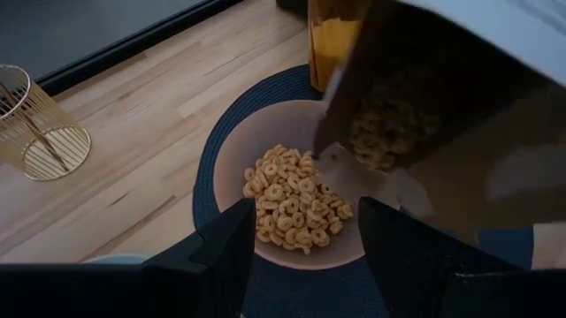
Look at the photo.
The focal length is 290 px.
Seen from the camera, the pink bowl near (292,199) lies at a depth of 28 cm.
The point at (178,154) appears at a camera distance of 35 cm.
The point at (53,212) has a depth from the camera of 30 cm.
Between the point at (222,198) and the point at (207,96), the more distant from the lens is the point at (207,96).
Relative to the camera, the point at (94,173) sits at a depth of 33 cm.
